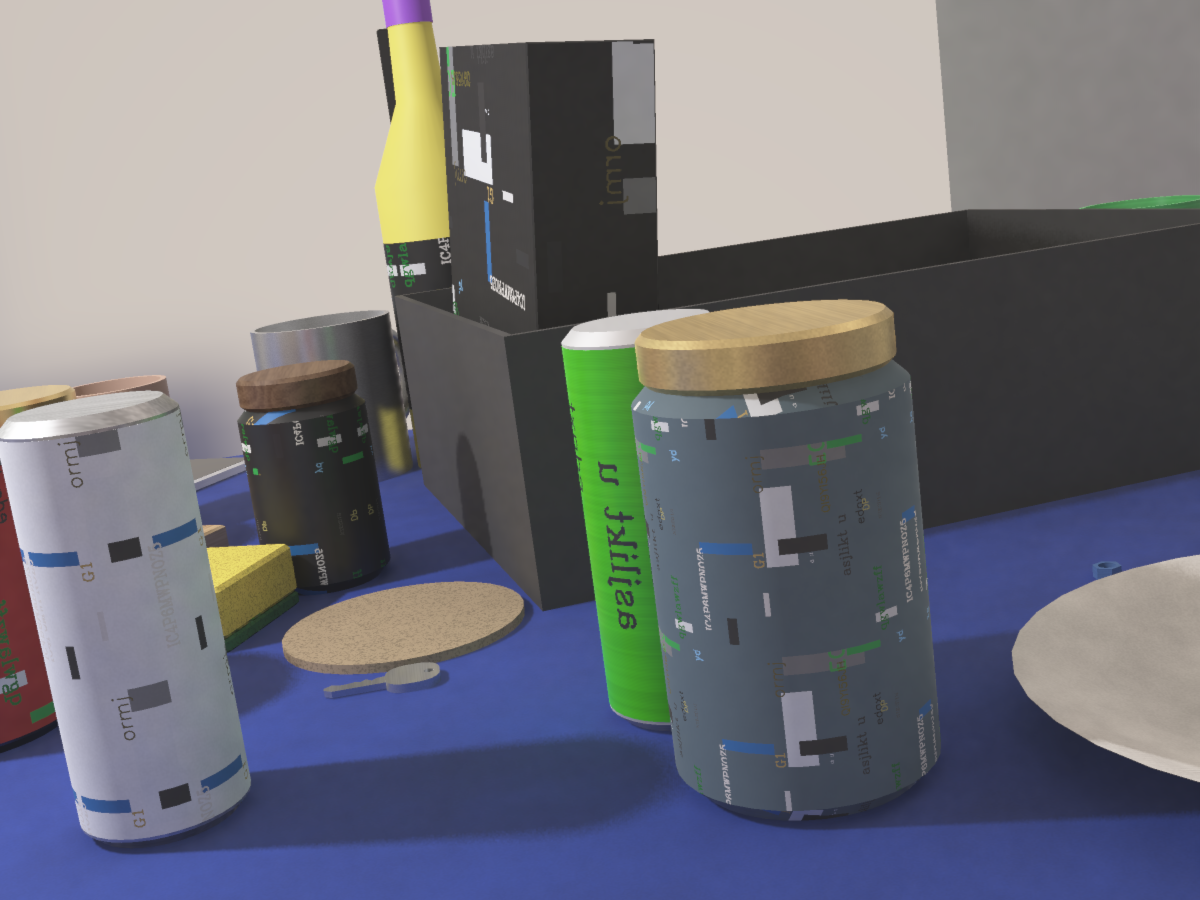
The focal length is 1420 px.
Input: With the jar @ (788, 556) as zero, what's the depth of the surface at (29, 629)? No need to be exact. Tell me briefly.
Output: About 0.16 meters further away.
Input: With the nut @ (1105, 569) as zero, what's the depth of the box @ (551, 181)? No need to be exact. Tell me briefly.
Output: About 0.09 meters further away.
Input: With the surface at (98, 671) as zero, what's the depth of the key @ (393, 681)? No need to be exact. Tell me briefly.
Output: About 0.12 meters further away.
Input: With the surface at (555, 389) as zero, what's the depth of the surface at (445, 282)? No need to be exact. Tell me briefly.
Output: About 0.30 meters further away.
